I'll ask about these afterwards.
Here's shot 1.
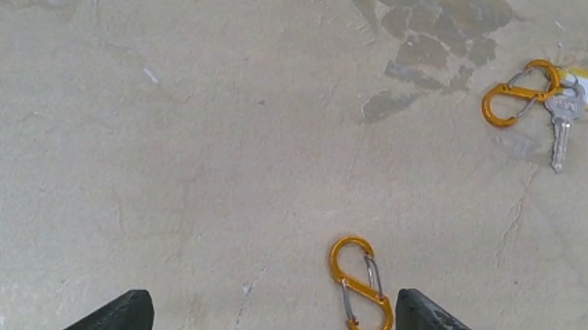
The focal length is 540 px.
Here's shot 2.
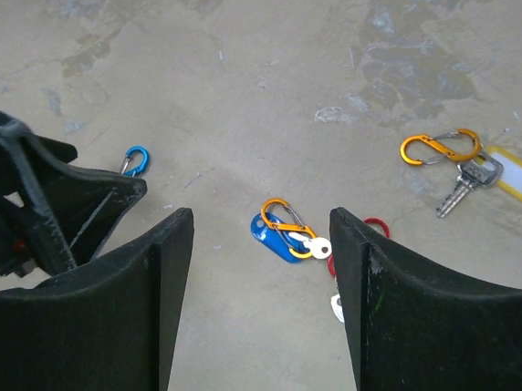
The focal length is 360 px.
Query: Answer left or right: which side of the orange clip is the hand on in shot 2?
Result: left
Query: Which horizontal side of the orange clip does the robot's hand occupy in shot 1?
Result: left
